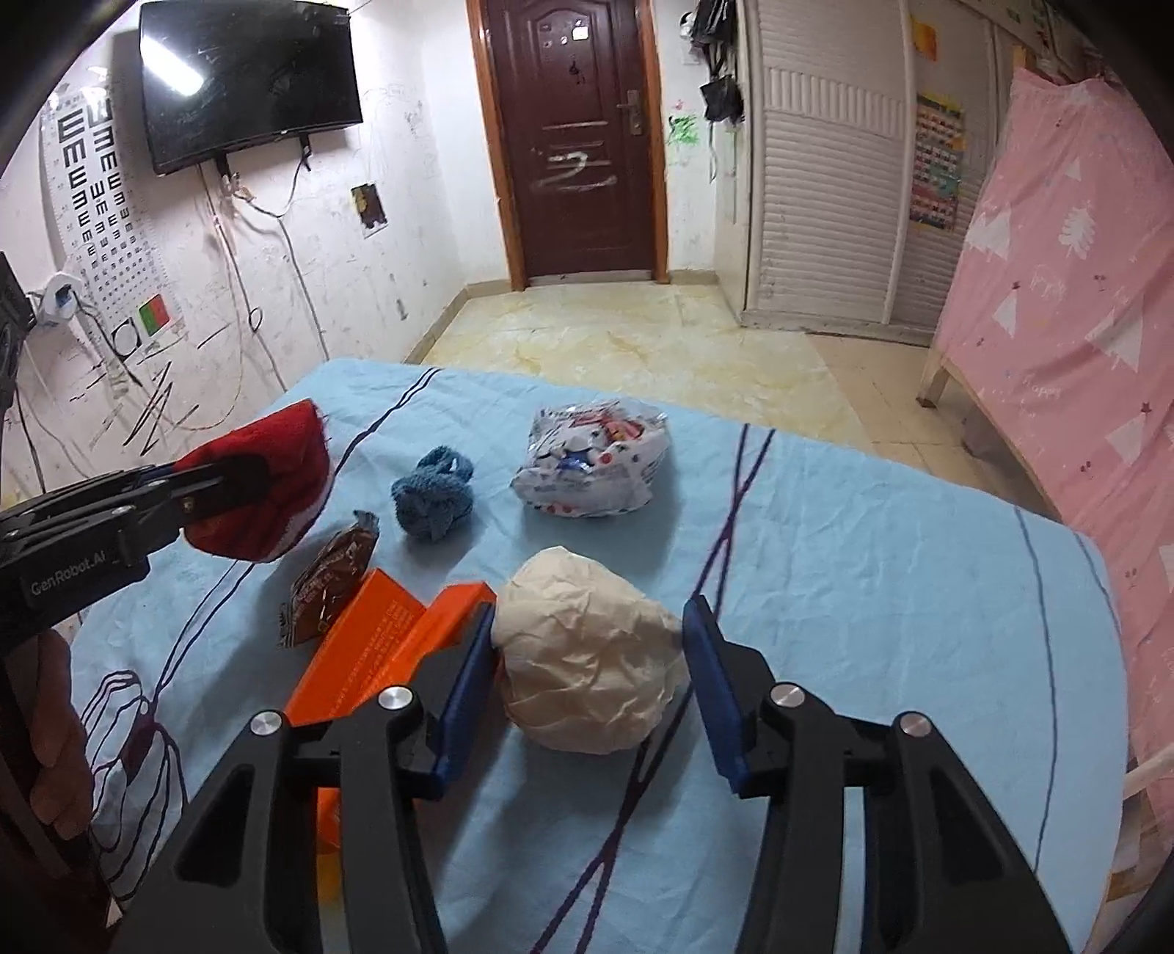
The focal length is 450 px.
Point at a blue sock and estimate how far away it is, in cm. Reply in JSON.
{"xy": [434, 503], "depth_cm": 17.2}
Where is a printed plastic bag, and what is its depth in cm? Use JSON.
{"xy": [595, 459], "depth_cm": 16.1}
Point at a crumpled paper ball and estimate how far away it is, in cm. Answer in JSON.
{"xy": [588, 654], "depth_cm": 10.3}
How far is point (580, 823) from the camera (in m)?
0.107
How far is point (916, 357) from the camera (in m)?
1.695
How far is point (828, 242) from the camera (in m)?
1.529
